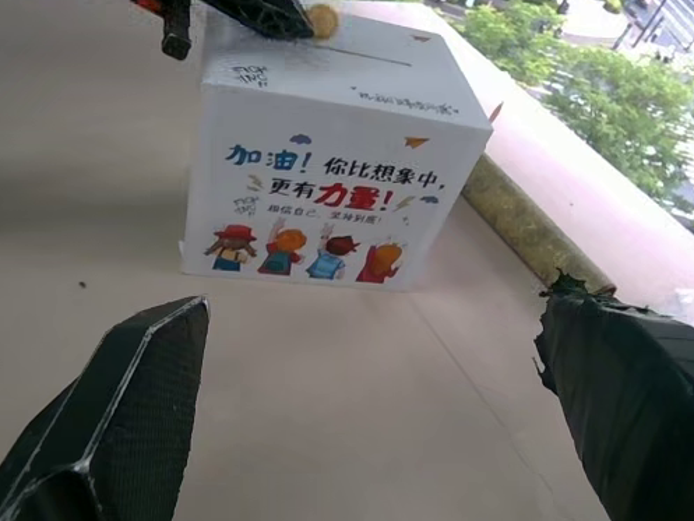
Along the viewing direction, how far away is the spot at x=680, y=422? No need to be exact.
About 69 mm.
What's the range from the camera to the spot at x=94, y=390? No need to be exact.
About 66 mm.
i need the depth for the spot at x=102, y=503
No need to be exact.
About 60 mm.
Work out how far the spot at x=305, y=372 is from the camera's viewpoint. No need to be exact.
About 341 mm.
how far away is the spot at x=483, y=64 from the camera in this shot
No need to be exact.
About 789 mm.
The spot at x=102, y=503 from the spot at x=305, y=372, distance? No need to be exact.
About 284 mm.
Depth reading at the spot at x=337, y=305? No need to be exact.
About 391 mm.
